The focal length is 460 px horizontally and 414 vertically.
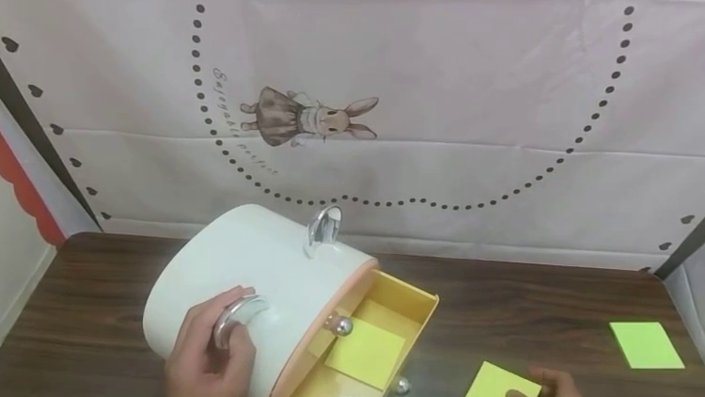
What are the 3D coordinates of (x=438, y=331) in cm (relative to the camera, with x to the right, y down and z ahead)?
(12.7, 21.9, 67.5)

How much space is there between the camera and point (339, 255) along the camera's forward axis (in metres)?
0.478

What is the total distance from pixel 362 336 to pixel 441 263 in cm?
30.2

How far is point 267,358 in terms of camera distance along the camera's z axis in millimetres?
399

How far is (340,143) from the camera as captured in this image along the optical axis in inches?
24.29

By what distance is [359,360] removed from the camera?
1.746ft

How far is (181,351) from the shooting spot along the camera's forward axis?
357 mm

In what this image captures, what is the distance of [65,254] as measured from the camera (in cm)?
73.7

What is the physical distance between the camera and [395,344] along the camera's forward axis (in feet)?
1.816

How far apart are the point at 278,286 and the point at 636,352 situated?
538 millimetres

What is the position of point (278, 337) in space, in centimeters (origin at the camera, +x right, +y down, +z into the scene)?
(-6.7, 14.0, 40.6)

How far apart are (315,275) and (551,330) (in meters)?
0.425

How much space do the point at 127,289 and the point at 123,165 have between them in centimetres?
21.9

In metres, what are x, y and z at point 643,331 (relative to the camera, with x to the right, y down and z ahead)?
(0.418, 0.214, 0.677)

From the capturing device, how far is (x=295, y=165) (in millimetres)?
641

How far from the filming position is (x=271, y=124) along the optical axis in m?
0.589

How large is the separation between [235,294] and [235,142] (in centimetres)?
29.2

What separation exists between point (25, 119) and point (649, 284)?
95.7 centimetres
